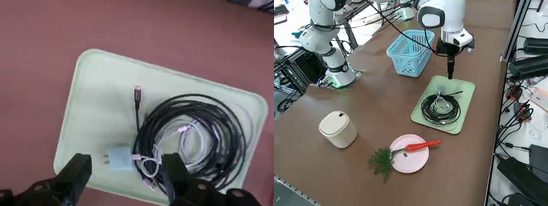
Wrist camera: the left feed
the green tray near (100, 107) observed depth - 12.8 inches
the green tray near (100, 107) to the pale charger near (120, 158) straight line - 4.2 inches
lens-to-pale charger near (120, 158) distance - 12.8 inches
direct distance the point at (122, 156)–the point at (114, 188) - 2.9 inches
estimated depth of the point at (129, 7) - 12.2 inches
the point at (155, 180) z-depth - 13.1 inches
